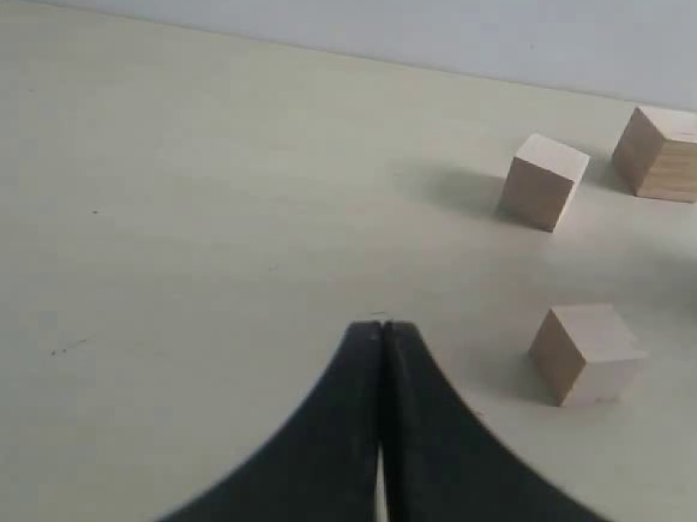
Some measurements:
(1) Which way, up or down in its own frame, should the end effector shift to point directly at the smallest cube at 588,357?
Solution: down
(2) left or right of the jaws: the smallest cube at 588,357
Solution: right
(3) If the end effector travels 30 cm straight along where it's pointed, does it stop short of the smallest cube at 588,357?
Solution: no
